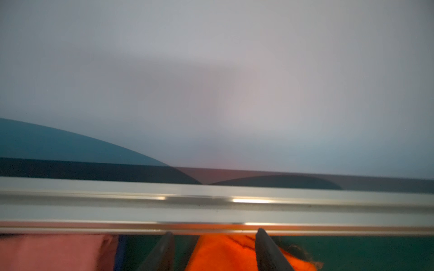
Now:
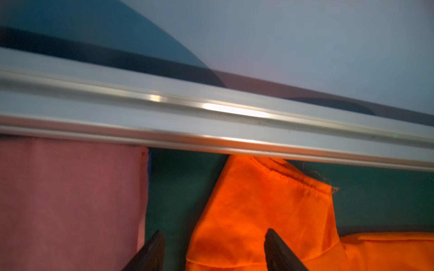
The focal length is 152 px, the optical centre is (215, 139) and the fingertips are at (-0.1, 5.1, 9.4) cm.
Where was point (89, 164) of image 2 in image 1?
[58, 254]
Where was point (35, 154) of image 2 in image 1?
[20, 248]
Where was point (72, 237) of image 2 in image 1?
out of view
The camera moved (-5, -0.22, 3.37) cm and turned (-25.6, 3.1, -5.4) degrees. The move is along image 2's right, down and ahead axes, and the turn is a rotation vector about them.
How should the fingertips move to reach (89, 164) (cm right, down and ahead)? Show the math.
Match in image 1: (58, 254)
Lens distortion: small, but non-square pixels can throw off triangulation
Estimated depth ≈ 9.5 cm
Right of the camera = (x - centre x) × depth / focal length = (89 - 215) × 9.5 / 152 = -7.9 cm
Down from the camera = (y - centre y) × depth / focal length = (164 - 139) × 9.5 / 152 = 1.6 cm
From the fingertips = (right, down, depth) - fingertips = (-7.9, 1.6, 9.5) - (-0.1, 5.1, 9.4) = (-7.8, -3.5, 0.1) cm
Between the fingers? no
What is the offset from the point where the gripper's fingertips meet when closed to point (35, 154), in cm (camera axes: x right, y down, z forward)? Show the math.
Match in image 1: (20, 248)
Lens distortion: small
Corrected for the turn = (20, 248) rotated by (25.6, -3.1, 5.4) degrees = (27, 154)
Shift in x = 27 - 35 = -8 px, too small to triangulate
Estimated depth ≈ 8.9 cm
Right of the camera = (x - centre x) × depth / focal length = (35 - 215) × 8.9 / 152 = -10.5 cm
Down from the camera = (y - centre y) × depth / focal length = (154 - 139) × 8.9 / 152 = 0.9 cm
From the fingertips = (right, down, depth) - fingertips = (-10.5, 0.9, 8.9) - (-0.1, 5.1, 9.4) = (-10.4, -4.2, -0.5) cm
Between the fingers? no
